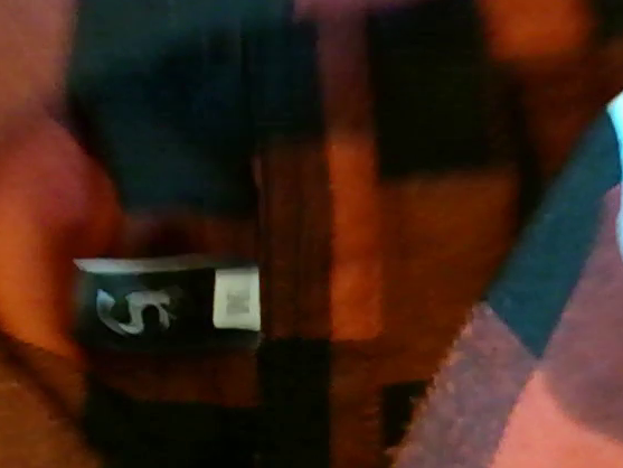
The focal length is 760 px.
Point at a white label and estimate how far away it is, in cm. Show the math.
Position in the image: (238, 286)
Edges: (237, 270), (237, 329)
Apparent span = 329 - 270 = 59 px
Real span: about 1.1 cm
Distance from the camera = focal length * real span / apparent span = 760 * 1.1 / 59 = 14.2 cm
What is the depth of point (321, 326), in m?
0.135
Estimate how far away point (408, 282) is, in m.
0.139
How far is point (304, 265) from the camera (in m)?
0.135
